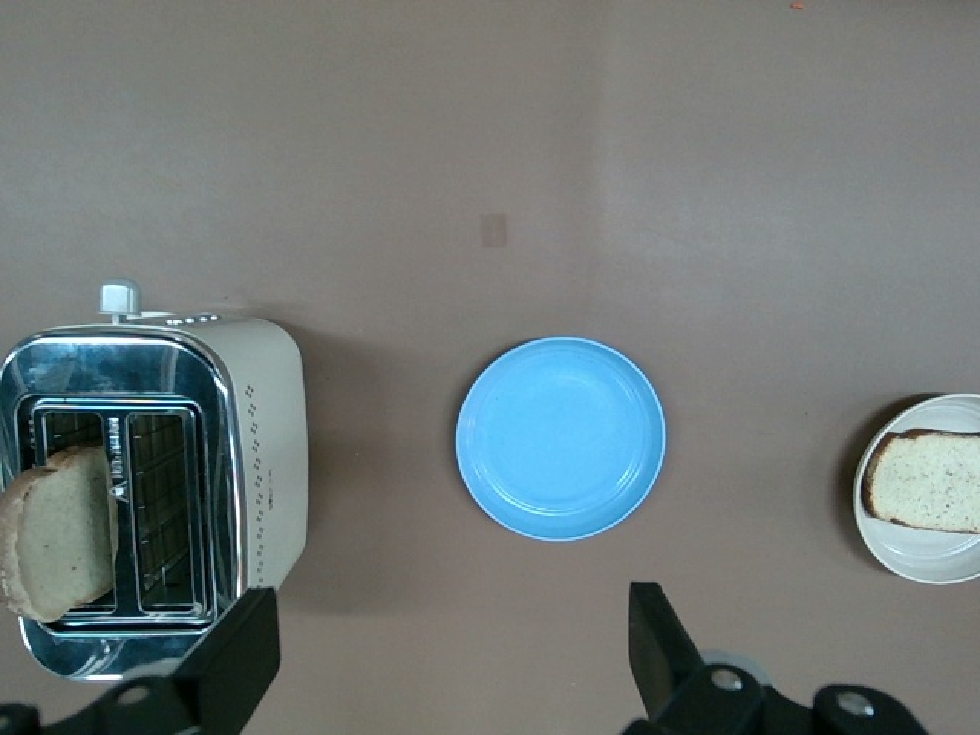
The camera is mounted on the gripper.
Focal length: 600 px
**Question:** Can you tell me the distance from the gripper's fingers to the toaster seen at (192,398), in inches? Round it.
**Answer:** 11

**Question:** How far must the end effector move forward until its tips are level with the slice seen at (58,527), in inches? Round it.
**Answer:** 8

**Question:** I want to know how far the blue plate seen at (559,429) is from the camera. Answer in inches. Round it.
**Answer:** 23

